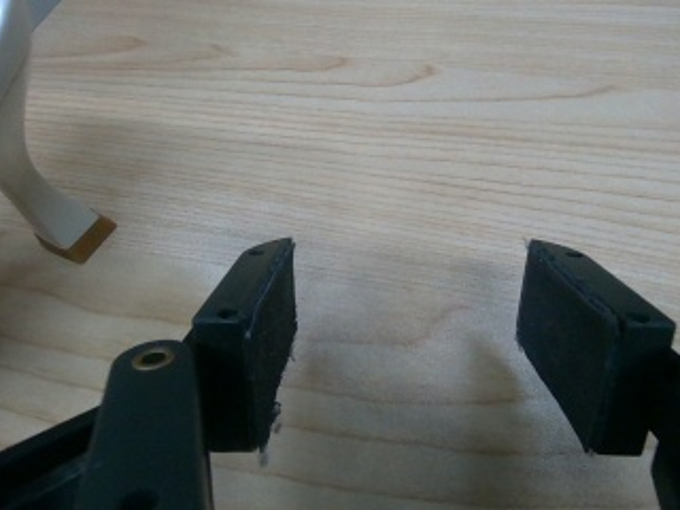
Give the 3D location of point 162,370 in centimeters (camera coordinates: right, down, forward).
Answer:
(-2.4, 1.6, 6.3)

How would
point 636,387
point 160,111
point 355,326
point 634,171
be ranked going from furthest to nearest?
point 160,111 → point 634,171 → point 355,326 → point 636,387

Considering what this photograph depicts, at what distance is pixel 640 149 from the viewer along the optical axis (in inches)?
5.76

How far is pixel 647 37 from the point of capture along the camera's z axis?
0.18 metres

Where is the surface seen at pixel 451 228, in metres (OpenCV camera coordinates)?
(0.033, -0.008, 0.135)

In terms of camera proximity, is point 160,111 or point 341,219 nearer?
point 341,219

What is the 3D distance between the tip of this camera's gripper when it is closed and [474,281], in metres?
0.03

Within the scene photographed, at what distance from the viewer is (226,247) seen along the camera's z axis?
0.14 m

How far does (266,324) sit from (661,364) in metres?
0.06

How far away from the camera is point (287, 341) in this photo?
0.10 m

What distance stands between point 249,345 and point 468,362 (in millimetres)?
65

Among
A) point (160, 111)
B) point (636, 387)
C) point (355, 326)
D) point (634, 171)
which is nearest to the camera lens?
point (636, 387)

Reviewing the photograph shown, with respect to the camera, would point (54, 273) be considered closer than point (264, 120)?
Yes

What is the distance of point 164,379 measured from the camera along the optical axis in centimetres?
6.2

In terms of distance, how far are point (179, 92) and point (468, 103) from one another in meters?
0.10

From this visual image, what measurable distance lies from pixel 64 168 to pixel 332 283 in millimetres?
100

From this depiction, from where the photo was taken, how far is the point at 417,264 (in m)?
0.13

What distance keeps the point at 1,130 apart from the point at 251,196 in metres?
0.07

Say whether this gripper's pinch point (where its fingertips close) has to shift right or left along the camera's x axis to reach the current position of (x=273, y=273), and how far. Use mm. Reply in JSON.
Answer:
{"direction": "left", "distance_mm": 26}

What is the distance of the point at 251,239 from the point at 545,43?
138 millimetres

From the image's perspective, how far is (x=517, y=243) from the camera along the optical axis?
13.0 cm

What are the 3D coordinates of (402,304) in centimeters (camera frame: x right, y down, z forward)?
(1.7, 1.3, 12.3)

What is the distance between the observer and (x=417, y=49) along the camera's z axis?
0.585 feet

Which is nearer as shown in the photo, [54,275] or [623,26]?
[54,275]

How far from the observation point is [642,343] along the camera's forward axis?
65 mm

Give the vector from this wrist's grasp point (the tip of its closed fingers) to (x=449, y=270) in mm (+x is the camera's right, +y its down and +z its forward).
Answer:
(16, -2, 15)

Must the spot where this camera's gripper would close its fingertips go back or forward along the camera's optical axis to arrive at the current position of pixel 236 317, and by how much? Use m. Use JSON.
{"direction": "back", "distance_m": 0.044}
